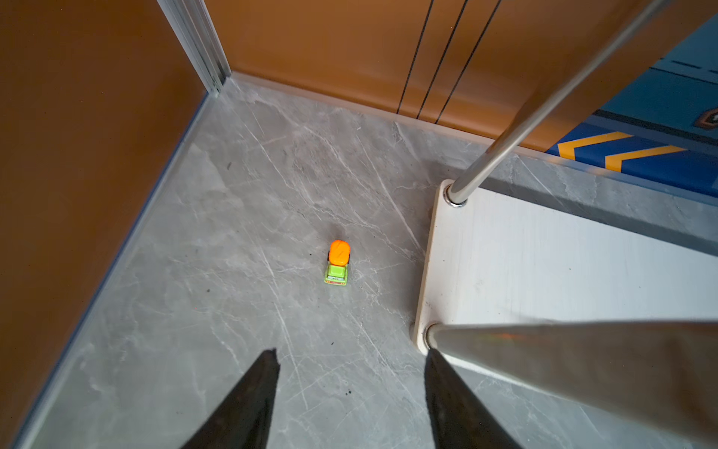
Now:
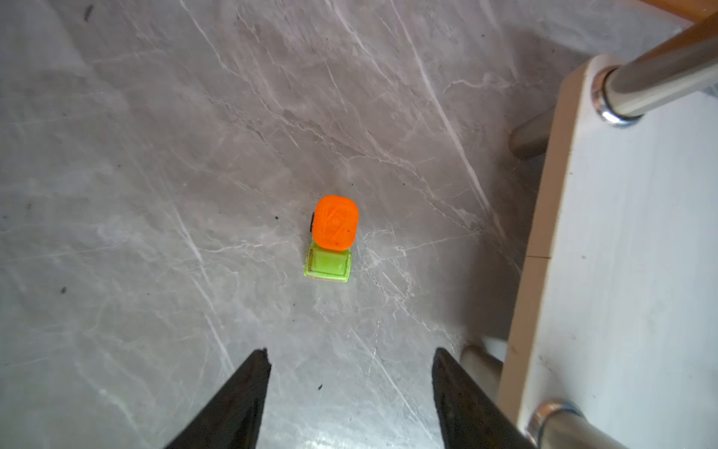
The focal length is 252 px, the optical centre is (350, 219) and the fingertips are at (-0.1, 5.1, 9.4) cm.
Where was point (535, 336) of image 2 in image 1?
[424, 294]
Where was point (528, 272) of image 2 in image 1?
[423, 269]
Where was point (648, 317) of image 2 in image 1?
[475, 286]
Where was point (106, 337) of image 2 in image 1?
[226, 314]
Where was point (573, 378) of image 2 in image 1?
[442, 312]
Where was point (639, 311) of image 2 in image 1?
[471, 283]
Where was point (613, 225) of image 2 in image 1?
[456, 247]
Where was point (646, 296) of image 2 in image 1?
[474, 277]
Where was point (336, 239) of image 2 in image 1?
[340, 259]
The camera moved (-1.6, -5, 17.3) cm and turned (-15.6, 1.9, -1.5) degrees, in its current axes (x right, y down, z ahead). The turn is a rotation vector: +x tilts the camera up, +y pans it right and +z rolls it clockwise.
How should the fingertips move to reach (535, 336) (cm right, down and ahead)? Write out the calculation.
Match in image 1: (424, 294)
Lens distortion: small
With the camera's turn undone = (424, 294) rotated by (15.6, -1.9, 1.5) degrees = (411, 225)
Disparity in x = 411 - 535 = -124 px
Pixels from centre = 411 - 350 = 61 px
Depth = (focal length * move right - pixels from centre * move ahead) / disparity = (252 * (-1.6) - 61 * 17.3) / (-124) = (-403.2 - 1055.3) / (-124) = -1458.5 / (-124) = 11.8 cm
Right of the camera ≈ 8.7 cm
Down from the camera ≈ 5.1 cm
From the fingertips = (right, down, depth) - fingertips = (8.7, 5.1, 11.8) - (-0.1, 5.1, 9.4) = (8.8, 0.0, 2.4) cm
Would the fingertips close on that exact spot? no
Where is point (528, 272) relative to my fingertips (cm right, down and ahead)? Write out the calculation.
Match in image 1: (423, 269)
Lens distortion: small
With the camera's turn undone = (423, 269) rotated by (15.6, -1.9, 1.5) degrees = (412, 201)
Disparity in x = 412 - 528 = -116 px
Pixels from centre = 412 - 350 = 62 px
Depth = (focal length * move right - pixels from centre * move ahead) / disparity = (252 * (-1.6) - 62 * 17.3) / (-116) = (-403.2 - 1072.6) / (-116) = -1475.8 / (-116) = 12.7 cm
Right of the camera ≈ 9.0 cm
Down from the camera ≈ 2.5 cm
From the fingertips = (right, down, depth) - fingertips = (9.0, 2.5, 12.7) - (-0.1, 5.1, 9.4) = (9.1, -2.6, 3.3) cm
Would the fingertips close on that exact spot? no
